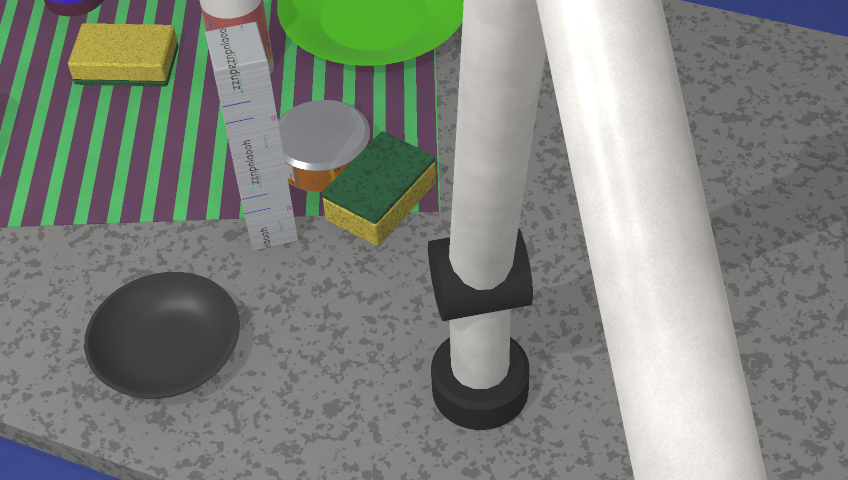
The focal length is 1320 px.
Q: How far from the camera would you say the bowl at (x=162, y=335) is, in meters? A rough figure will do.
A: 1.04
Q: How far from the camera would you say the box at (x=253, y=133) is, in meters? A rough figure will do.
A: 0.99
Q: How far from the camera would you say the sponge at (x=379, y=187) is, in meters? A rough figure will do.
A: 1.09
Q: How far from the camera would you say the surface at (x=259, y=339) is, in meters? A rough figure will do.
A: 1.04
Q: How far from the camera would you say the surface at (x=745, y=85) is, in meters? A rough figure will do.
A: 1.20
